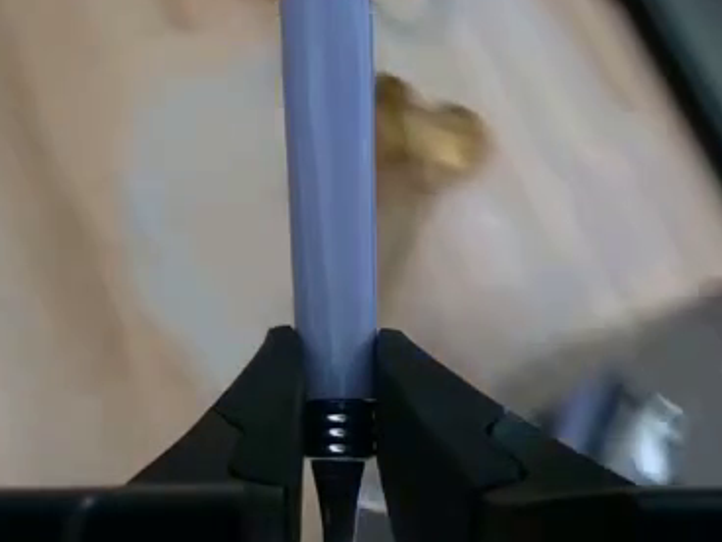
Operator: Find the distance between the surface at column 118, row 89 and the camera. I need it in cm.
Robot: 26 cm
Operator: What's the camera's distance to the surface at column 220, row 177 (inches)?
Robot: 11 in
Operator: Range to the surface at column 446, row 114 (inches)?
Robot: 12 in
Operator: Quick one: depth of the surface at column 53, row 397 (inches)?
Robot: 8 in
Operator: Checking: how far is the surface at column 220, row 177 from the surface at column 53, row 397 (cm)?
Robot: 11 cm
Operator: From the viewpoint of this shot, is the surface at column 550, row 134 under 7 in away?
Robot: No
